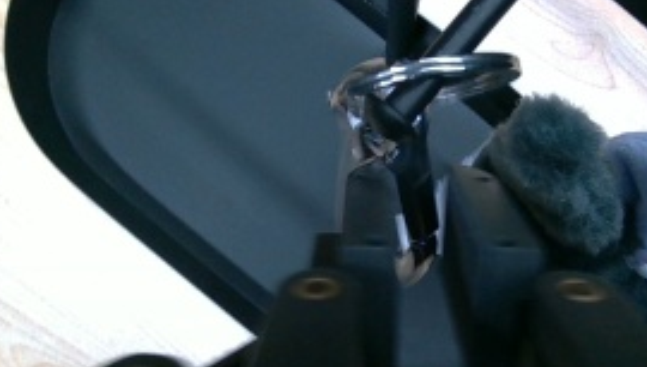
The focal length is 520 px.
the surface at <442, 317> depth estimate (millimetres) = 247
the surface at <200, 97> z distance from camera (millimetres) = 262
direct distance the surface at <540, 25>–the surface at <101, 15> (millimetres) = 216
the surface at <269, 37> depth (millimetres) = 259
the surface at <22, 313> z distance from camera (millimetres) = 270
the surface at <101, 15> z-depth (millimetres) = 269
